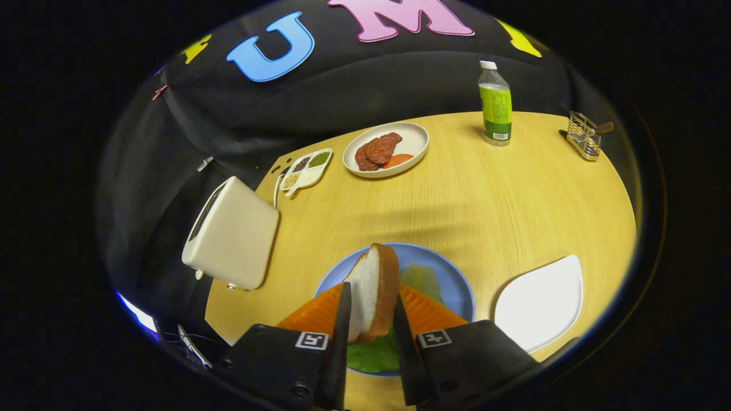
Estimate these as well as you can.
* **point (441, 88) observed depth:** 412 mm
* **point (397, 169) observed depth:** 338 mm
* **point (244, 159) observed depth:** 721 mm
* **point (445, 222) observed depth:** 261 mm
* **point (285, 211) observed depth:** 423 mm
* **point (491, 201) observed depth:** 248 mm
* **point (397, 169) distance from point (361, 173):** 75 mm
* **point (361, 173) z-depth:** 370 mm
